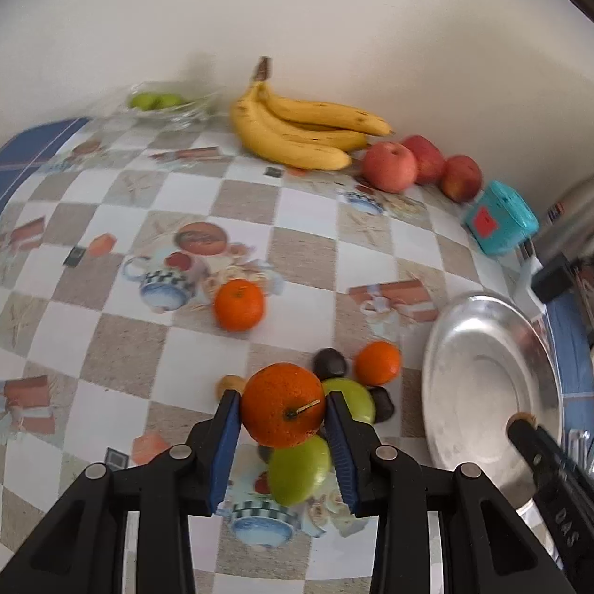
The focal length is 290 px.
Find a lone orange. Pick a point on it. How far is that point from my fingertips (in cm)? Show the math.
Where the fingertips would meet: at (278, 396), depth ~ 13.1 cm
Lone orange: at (238, 304), depth ~ 20.4 cm
Ahead = object depth - fingertip depth = 20.4 - 13.1 = 7.3 cm
Right of the fingertips ~ -2.9 cm
Down from the fingertips ~ -4.7 cm
Straight-line distance = sqrt(ahead**2 + right**2 + down**2) = sqrt(7.3**2 + (-2.9)**2 + (-4.7)**2) = 9.2 cm
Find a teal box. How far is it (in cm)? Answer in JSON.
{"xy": [500, 219], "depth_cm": 28.0}
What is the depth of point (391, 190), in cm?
32.5
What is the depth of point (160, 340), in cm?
21.5
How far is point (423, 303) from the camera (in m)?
0.268
